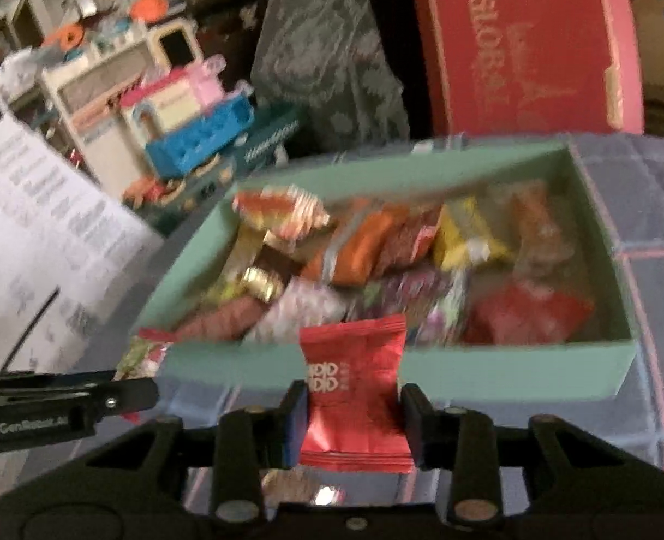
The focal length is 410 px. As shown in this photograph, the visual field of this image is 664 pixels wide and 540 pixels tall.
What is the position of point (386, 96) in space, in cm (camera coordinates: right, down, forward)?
(12.6, -41.8, 90.6)

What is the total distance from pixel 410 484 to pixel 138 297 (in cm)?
40.4

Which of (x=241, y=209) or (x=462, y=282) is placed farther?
(x=241, y=209)

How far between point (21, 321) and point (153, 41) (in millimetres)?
740

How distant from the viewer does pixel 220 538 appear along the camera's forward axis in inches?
1.87

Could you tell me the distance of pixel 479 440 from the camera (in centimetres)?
7.3

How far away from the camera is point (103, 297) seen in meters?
0.572

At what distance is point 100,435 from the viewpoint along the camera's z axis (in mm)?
321

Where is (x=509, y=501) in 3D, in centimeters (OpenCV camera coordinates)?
(9.8, 12.9, 18.4)

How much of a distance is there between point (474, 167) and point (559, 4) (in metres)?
0.342

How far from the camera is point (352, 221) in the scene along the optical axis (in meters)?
0.393

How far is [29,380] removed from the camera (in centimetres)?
20.9

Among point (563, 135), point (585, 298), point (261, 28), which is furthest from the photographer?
point (261, 28)

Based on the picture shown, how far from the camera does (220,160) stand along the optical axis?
885 millimetres

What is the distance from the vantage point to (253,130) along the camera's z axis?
101.3 centimetres

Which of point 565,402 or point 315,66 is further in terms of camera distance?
point 315,66

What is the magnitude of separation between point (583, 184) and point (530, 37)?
0.342m

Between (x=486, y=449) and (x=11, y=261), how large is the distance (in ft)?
2.251

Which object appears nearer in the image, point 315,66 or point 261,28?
point 315,66

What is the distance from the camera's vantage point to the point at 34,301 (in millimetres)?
492

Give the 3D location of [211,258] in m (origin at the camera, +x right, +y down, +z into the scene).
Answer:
(-0.133, -0.014, 0.435)

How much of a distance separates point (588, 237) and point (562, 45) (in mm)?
371

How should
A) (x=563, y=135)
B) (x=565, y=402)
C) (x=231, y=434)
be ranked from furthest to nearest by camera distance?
1. (x=563, y=135)
2. (x=565, y=402)
3. (x=231, y=434)
